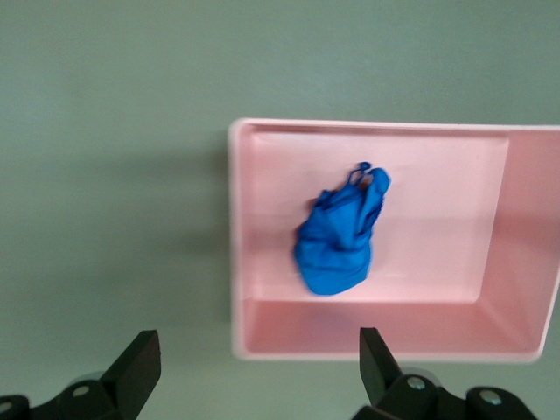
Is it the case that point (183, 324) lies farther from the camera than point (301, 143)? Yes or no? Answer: yes
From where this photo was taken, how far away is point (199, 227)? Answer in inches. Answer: 16.2
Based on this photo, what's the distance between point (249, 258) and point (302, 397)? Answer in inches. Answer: 8.9
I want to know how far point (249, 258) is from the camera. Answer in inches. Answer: 16.6
